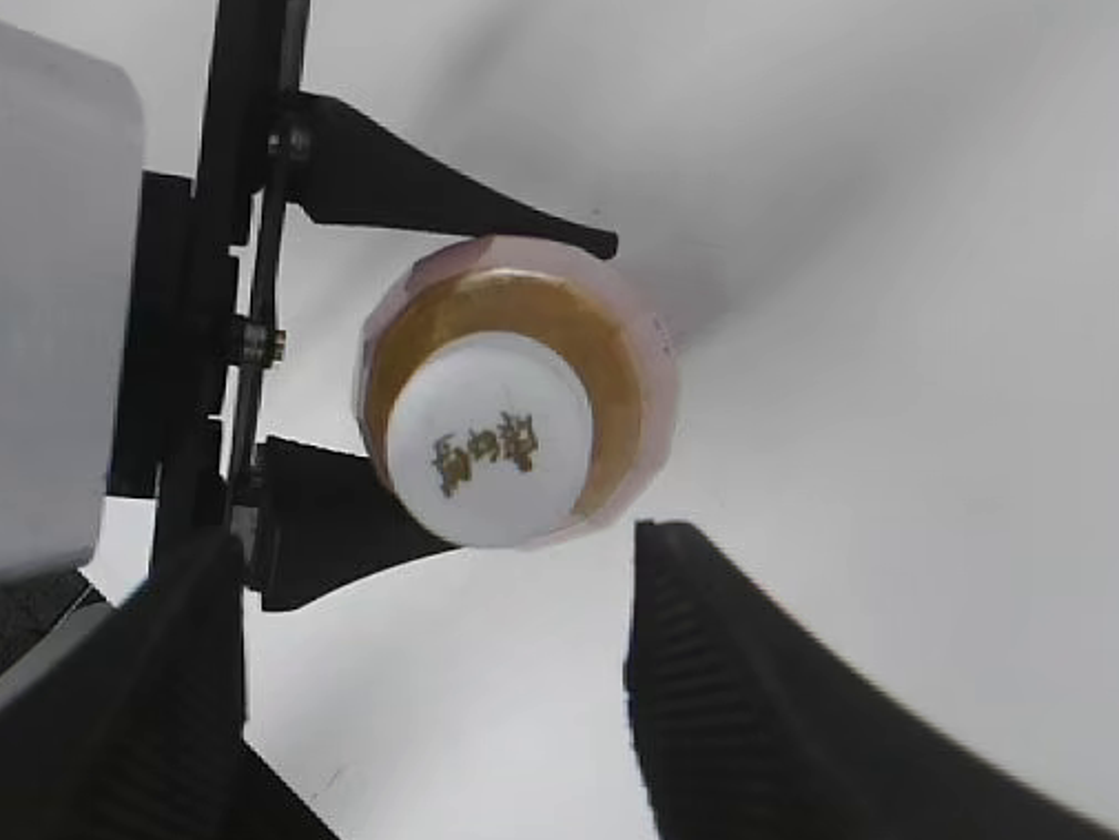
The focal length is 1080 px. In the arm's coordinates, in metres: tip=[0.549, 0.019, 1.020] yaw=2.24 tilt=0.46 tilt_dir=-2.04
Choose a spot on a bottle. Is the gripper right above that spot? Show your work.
Bottle: at (515, 375)
Spot straight below the gripper: (499, 534)
Gap right in the image ≈ 0.002 m
Gap up in the image ≈ 0.025 m
Image right, in the arm's axes = (cos(yaw), sin(yaw)) = (cos(2.24), sin(2.24)) = (-0.620, 0.784)
Image up, in the arm's axes = (-sin(yaw), cos(yaw)) = (-0.784, -0.620)
Move = gap right × image right + gap up × image up = 0.002 × (-0.620, 0.784) + 0.025 × (-0.784, -0.620) = (-0.021, -0.014) m
Goal = tip + move = (0.549, 0.019) + (-0.021, -0.014) = (0.528, 0.005) m
Length of the move = √((-0.021)² + (-0.014)²) = 0.025 m
Lined up (within 0.02 m)? 0.025 ≥ 0.02, so no
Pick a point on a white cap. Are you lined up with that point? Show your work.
White cap: at (490, 420)
Spot straight below the gripper: (499, 534)
Gap right in the image ≈ -0.001 m
Gap up in the image ≈ 0.018 m
Image right, in the arm's axes = (cos(yaw), sin(yaw)) = (cos(2.24), sin(2.24)) = (-0.620, 0.784)
Image up, in the arm's axes = (-sin(yaw), cos(yaw)) = (-0.784, -0.620)
Move = gap right × image right + gap up × image up = -0.001 × (-0.620, 0.784) + 0.018 × (-0.784, -0.620) = (-0.013, -0.012) m
Goal = tip + move = (0.549, 0.019) + (-0.013, -0.012) = (0.536, 0.007) m
Length of the move = √((-0.013)² + (-0.012)²) = 0.018 m
Lined up (within 0.02 m)? 0.018 < 0.02, so yes
